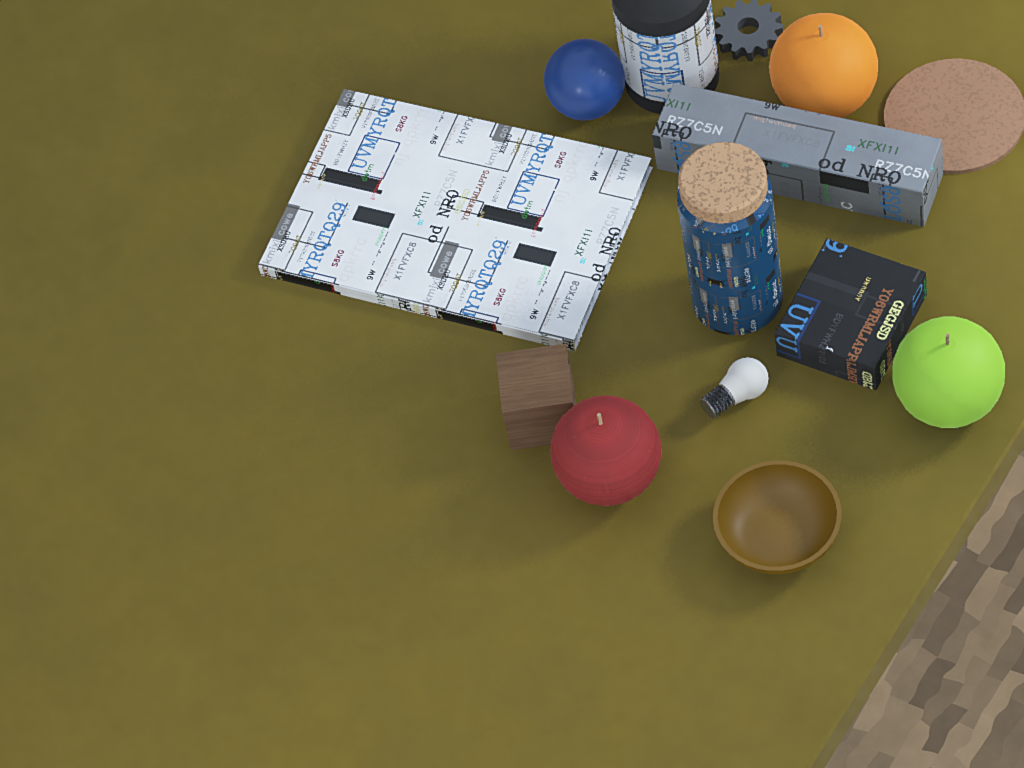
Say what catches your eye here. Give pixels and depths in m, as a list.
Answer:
- bowl (777, 516): 2.210 m
- box (808, 152): 2.320 m

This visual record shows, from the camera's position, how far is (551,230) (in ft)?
7.700

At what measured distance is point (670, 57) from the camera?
7.710ft

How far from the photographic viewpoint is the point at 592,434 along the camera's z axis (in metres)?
2.188

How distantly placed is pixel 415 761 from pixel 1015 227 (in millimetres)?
551

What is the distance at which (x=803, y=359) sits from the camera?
2.268m

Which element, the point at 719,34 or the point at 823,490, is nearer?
the point at 823,490

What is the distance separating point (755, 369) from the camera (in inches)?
88.46

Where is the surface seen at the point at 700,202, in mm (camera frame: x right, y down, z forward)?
(120, -115, 2181)

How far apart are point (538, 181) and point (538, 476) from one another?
23.2 centimetres

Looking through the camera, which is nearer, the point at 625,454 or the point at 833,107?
the point at 625,454

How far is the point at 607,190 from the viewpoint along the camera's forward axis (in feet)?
7.741

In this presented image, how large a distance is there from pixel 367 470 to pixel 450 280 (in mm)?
152

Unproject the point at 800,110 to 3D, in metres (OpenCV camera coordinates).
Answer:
(0.196, -0.186, 2.340)

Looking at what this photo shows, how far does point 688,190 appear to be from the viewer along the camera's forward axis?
2187 millimetres

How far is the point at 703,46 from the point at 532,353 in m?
0.266

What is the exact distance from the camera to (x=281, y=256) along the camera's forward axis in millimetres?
2364
